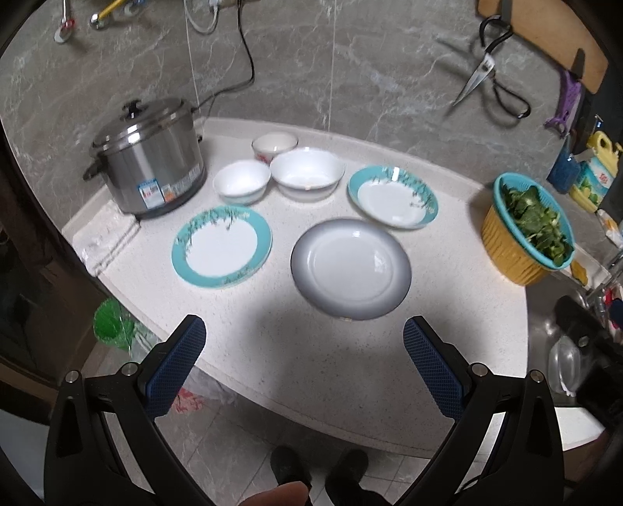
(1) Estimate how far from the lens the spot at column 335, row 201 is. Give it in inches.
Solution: 20.7 in, roughly.
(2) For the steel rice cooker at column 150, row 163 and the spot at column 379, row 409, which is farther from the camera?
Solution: The steel rice cooker at column 150, row 163, it's more distant.
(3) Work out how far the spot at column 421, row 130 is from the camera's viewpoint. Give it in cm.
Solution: That's 49.3 cm.
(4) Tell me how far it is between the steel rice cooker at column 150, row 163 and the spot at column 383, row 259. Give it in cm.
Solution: It's about 48.7 cm.
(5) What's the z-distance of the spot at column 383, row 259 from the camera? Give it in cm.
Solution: Roughly 43.1 cm.
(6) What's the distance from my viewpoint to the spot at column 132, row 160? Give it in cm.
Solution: Roughly 34.8 cm from the viewpoint.
